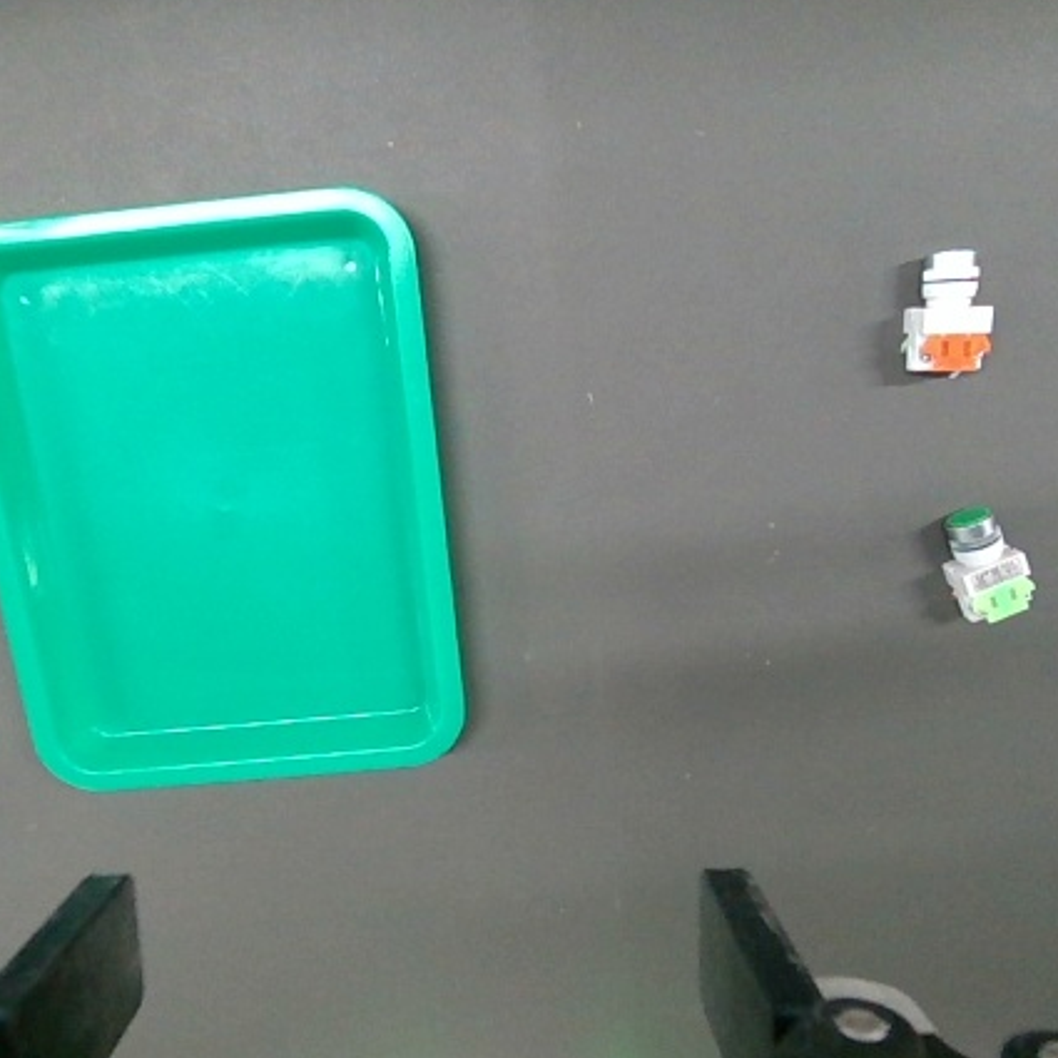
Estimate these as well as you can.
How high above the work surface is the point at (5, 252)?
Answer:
2.0 centimeters
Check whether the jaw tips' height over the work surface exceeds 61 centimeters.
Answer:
no
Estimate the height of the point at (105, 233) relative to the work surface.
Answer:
2.3 centimeters
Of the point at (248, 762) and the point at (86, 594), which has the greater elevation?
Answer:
the point at (248, 762)
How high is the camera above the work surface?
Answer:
56.0 centimeters
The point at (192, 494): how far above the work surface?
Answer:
0.0 centimeters
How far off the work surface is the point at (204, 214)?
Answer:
2.3 centimeters
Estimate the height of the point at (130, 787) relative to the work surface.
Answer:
2.3 centimeters
